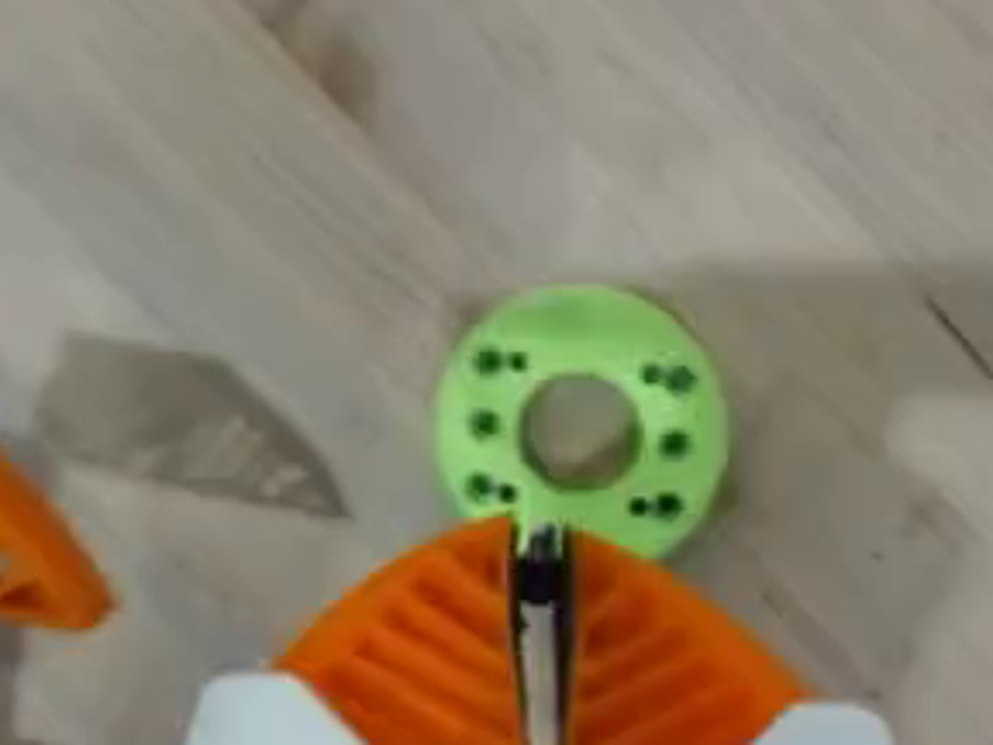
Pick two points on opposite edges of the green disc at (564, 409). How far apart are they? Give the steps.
True size ≈ 8.9 cm
Opposite edges: (439, 385), (727, 441)
Size in the image = sqrt((727 - 439)^2 + (441 - 385)^2) = 293 px
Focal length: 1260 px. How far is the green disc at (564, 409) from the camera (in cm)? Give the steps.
Distance = focal length * true size / size in the image = 1260 * 8.9 / 293 = 38.3 cm
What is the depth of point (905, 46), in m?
0.377
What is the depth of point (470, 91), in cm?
38.9
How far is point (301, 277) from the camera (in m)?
0.401
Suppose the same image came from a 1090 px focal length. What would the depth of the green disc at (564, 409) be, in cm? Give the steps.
Distance = focal length * true size / size in the image = 1090 * 8.9 / 293 = 33.1 cm
